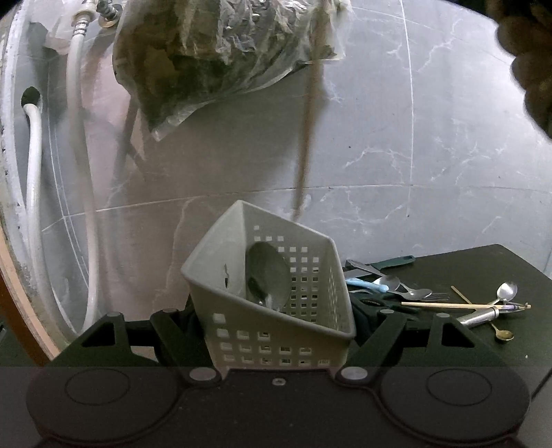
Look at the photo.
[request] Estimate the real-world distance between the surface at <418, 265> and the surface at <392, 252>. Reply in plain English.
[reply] Straight-line distance, the surface at <418, 265> to the surface at <392, 252>: 2.2in.
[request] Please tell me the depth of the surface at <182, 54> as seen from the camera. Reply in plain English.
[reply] The surface at <182, 54> lies at roughly 6.4in from the camera.
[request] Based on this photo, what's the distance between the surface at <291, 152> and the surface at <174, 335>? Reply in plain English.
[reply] The surface at <174, 335> lies at a distance from the surface at <291, 152> of about 12.5in.
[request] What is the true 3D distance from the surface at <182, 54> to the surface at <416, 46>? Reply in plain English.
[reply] The surface at <182, 54> and the surface at <416, 46> are 14.6in apart.
